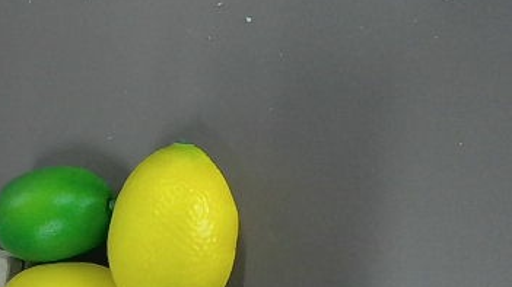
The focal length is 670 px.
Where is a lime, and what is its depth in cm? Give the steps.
Location: (50, 217)
Edges: (52, 166), (52, 261)
Apparent span = 261 - 166 = 95 px
Real span ≈ 5.1 cm
Distance from the camera = focal length × real span / apparent span = 670 × 5.1 / 95 = 36.0 cm
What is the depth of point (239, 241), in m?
0.377
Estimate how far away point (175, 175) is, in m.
0.338
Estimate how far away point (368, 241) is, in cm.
35.8
